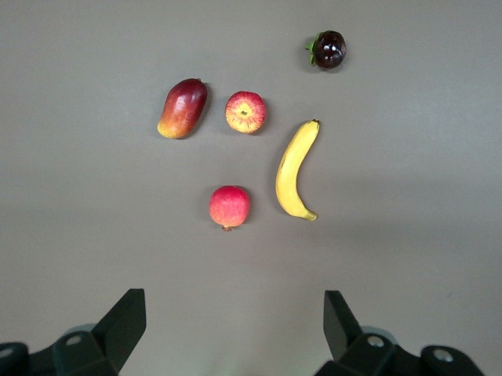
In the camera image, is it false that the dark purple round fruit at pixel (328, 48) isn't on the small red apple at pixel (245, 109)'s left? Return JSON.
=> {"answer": "no"}
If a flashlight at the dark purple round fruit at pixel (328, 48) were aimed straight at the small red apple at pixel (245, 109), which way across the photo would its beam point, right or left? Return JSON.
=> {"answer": "left"}
